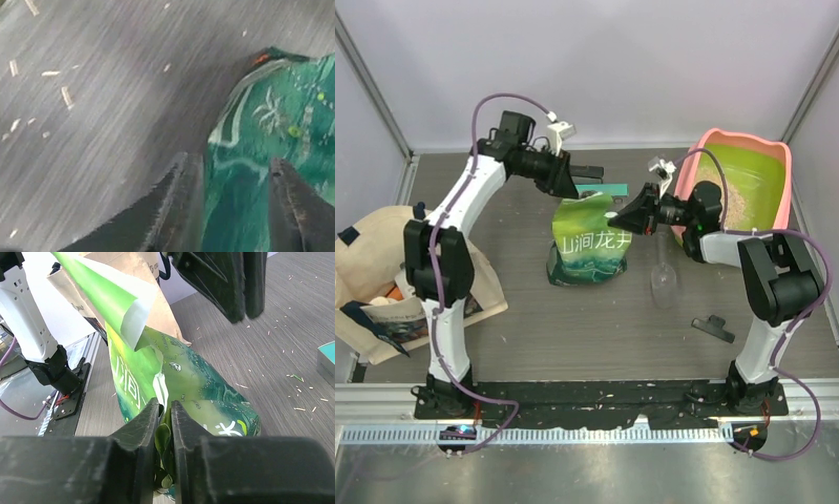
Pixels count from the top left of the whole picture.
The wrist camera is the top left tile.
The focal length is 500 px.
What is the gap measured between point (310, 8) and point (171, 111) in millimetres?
132

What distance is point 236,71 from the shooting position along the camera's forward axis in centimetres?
33.9

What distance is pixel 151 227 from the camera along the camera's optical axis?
0.301 feet

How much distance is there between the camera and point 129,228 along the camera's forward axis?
9.3cm

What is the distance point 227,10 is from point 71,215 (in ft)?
0.545

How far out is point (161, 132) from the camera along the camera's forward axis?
324 mm

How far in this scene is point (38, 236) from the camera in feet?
0.997

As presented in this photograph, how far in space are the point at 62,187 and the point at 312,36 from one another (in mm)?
203

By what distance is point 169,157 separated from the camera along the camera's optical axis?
0.326 m

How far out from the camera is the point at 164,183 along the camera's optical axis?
121 millimetres

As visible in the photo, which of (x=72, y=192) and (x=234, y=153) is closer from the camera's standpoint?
(x=234, y=153)

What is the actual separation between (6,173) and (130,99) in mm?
82

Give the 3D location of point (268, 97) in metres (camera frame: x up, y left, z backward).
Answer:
(0.014, -0.050, -0.239)

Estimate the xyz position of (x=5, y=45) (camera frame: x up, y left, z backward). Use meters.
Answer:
(0.046, 0.091, -0.297)

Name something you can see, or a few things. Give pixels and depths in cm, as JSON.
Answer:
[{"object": "grey tabletop", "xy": [130, 14], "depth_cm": 31.7}]

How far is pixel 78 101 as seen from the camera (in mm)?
309

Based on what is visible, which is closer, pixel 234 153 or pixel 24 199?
pixel 234 153
